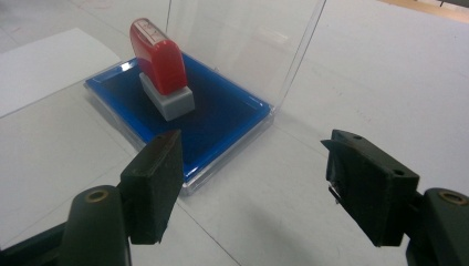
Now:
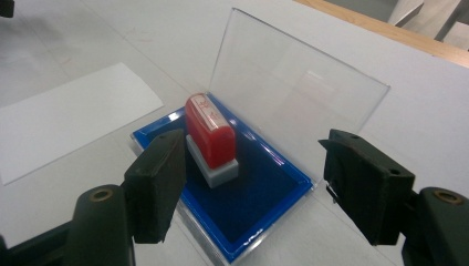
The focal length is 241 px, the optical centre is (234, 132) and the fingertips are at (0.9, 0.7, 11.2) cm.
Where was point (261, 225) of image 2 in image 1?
[218, 147]
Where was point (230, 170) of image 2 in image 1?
[184, 99]
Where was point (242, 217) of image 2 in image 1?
[199, 143]
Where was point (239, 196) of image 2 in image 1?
[195, 125]
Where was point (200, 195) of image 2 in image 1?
[156, 129]
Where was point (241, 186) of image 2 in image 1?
[198, 117]
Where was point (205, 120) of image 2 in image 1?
[148, 38]
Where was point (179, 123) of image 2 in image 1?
[134, 70]
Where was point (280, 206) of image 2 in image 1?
[237, 129]
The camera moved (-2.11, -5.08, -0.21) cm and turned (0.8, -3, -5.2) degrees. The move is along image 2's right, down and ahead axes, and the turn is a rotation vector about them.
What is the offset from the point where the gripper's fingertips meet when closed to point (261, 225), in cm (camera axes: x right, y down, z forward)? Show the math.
In image 1: (218, 147)
Lens distortion: small
Without the rotation = (218, 147) rotated by (-0.8, 3, 5.2) degrees = (229, 149)
Shift in y = 149 - 225 = -76 px
Pixels from centre = 149 - 132 = 17 px
Depth = (focal length * move down - pixels from centre * move ahead) / shift = (241 * (-5.08) - 17 * (-0.21)) / (-76) = (-1224.28 - (-3.57)) / (-76) = -1220.71 / (-76) = 16.1 cm
Right of the camera = (x - centre x) * depth / focal length = (261 - 234) * 16.1 / 241 = 1.8 cm
Down from the camera = (y - centre y) * depth / focal length = (225 - 132) * 16.1 / 241 = 6.2 cm
From the fingertips = (right, down, depth) - fingertips = (1.8, 6.2, 16.1) - (0.9, 0.7, 11.2) = (0.9, 5.5, 4.9) cm
Between the fingers? no
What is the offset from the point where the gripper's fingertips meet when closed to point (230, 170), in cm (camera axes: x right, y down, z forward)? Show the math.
In image 1: (184, 99)
Lens distortion: small
Without the rotation = (184, 99) rotated by (-0.8, 3, 5.2) degrees = (200, 99)
Shift in y = 99 - 170 = -71 px
Pixels from centre = 99 - 132 = -33 px
Depth = (focal length * move down - pixels from centre * move ahead) / shift = (241 * (-5.08) - (-33) * (-0.21)) / (-71) = (-1224.28 - 6.93) / (-71) = -1231.21 / (-71) = 17.3 cm
Right of the camera = (x - centre x) * depth / focal length = (230 - 234) * 17.3 / 241 = -0.3 cm
Down from the camera = (y - centre y) * depth / focal length = (170 - 132) * 17.3 / 241 = 2.7 cm
From the fingertips = (right, down, depth) - fingertips = (-0.3, 2.7, 17.3) - (0.9, 0.7, 11.2) = (-1.2, 2.0, 6.1) cm
Between the fingers? no
